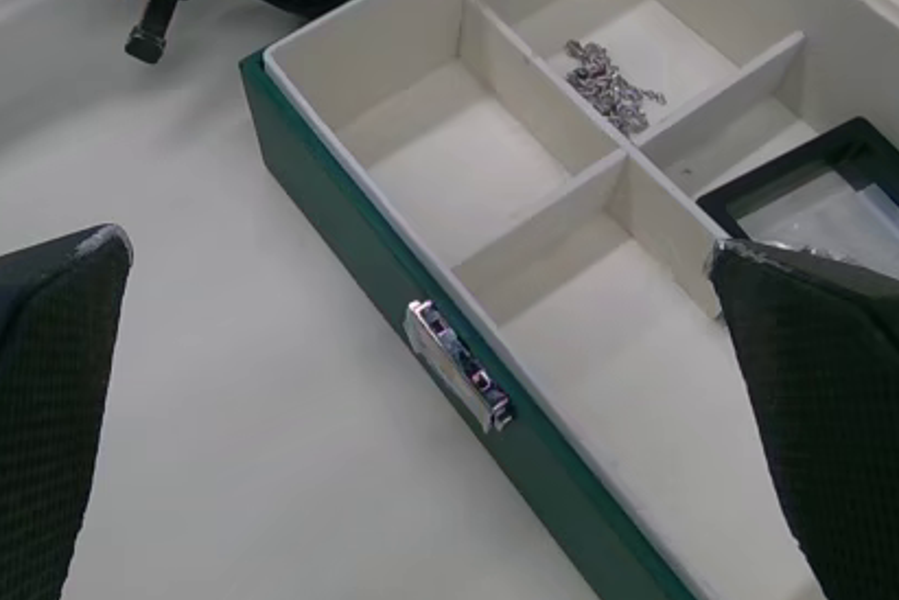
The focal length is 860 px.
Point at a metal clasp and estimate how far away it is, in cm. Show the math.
Position in the image: (432, 336)
Edge pixels: (408, 309), (506, 423)
Size in pixels = sqrt((506 - 408)^2 + (423 - 309)^2) = 150 px
Physical size: about 3.7 cm
Depth = focal length * physical size / size in pixels = 860 * 3.7 / 150 = 21.2 cm
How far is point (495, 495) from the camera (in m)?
0.244
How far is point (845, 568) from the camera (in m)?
0.078
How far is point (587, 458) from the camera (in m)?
0.191
